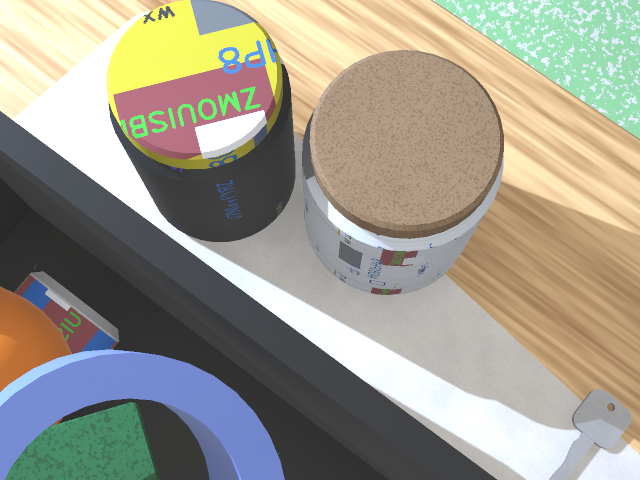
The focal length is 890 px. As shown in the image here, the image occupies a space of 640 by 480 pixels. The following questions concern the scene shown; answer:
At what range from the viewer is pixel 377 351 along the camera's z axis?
1.490ft

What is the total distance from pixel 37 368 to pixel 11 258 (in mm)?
180

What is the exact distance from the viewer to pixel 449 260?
422 mm

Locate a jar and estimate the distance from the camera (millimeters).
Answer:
(205,117), 359 millimeters

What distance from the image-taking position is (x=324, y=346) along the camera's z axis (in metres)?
0.455

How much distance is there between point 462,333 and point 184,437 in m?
0.149

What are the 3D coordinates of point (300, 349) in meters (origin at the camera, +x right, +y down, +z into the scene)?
(-0.006, 0.035, 0.284)

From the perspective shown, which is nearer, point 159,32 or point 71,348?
point 159,32

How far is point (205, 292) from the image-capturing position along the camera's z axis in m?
0.288

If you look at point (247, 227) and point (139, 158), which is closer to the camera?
point (139, 158)

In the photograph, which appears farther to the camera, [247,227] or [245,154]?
[247,227]

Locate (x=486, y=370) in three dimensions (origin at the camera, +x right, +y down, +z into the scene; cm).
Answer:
(8.4, 6.6, 45.2)

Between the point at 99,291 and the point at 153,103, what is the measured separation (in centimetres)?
13.6

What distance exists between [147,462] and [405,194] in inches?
5.62

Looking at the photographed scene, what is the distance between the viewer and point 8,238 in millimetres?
466

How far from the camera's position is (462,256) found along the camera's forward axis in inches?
18.43

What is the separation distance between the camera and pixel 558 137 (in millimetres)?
487

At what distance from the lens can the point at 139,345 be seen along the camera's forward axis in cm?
45.1
